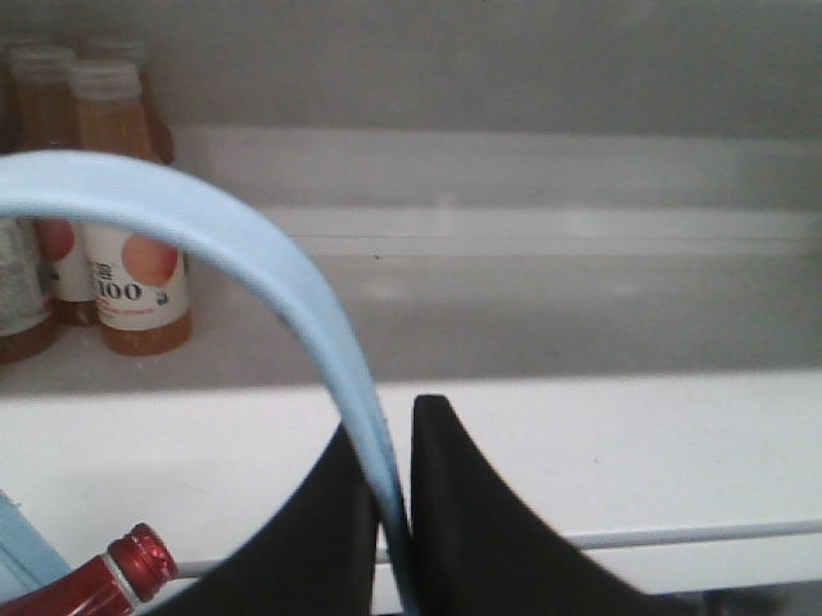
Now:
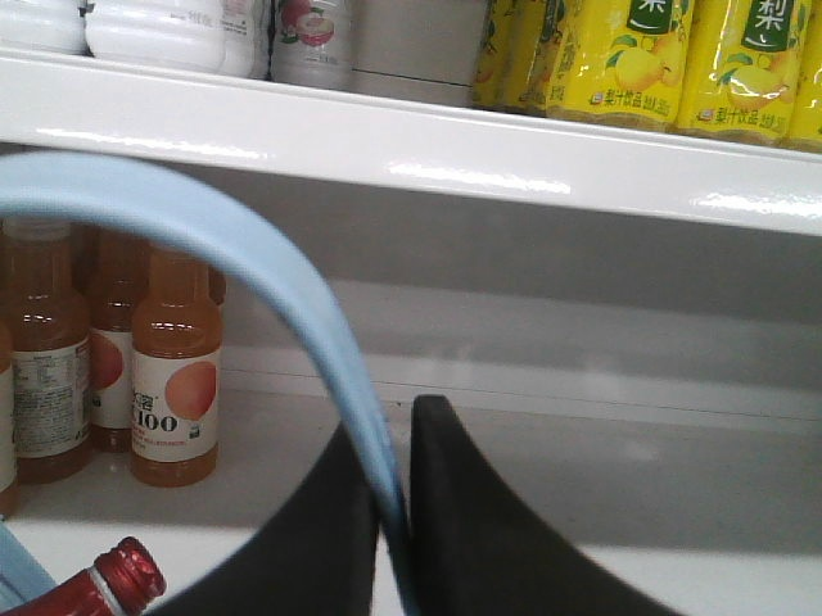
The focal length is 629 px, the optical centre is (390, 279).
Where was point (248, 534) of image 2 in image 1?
[233, 393]
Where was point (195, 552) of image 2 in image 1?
[183, 419]
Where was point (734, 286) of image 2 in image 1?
[723, 106]
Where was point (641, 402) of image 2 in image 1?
[624, 236]
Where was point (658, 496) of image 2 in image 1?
[641, 325]
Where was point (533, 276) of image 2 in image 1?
[511, 110]
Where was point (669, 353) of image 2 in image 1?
[654, 183]
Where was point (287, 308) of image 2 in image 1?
moved
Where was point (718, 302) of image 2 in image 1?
[706, 124]
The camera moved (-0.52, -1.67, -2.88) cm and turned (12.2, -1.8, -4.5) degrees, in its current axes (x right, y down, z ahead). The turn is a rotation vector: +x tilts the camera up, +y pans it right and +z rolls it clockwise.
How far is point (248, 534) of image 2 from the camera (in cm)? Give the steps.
Match in image 1: (233, 393)
Lens distortion: small
With the camera's turn undone = (233, 393) rotated by (-12.2, 1.8, 4.5) degrees = (230, 524)
Shift in x = 230 − 248 = -18 px
Pixels from centre = 230 − 390 = -160 px
Depth = (focal length × move right − pixels from centre × move ahead) ÷ shift = (629 × (-0.52) − (-160) × (-2.88)) ÷ (-18) = (-327.08 − 460.8) ÷ (-18) = -787.88 ÷ (-18) = 43.8 cm
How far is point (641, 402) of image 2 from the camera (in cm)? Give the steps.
Match in image 1: (624, 236)
Lens distortion: small
With the camera's turn undone = (624, 236) rotated by (-12.2, 1.8, 4.5) degrees = (647, 391)
Shift in y = 391 − 402 = -11 px
Pixels from centre = 391 − 279 = 112 px
Depth = (focal length × move down − pixels from centre × move ahead) ÷ shift = (629 × (-1.67) − 112 × (-2.88)) ÷ (-11) = (-1050.43 − (-322.56)) ÷ (-11) = -727.87 ÷ (-11) = 66.2 cm
